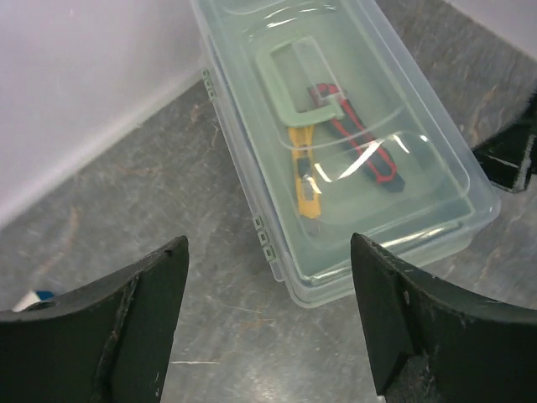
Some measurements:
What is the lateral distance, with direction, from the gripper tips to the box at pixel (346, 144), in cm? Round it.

8 cm to the right

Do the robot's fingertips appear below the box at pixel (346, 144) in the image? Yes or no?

yes

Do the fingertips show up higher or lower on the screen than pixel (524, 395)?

higher

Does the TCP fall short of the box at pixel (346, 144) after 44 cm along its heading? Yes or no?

no

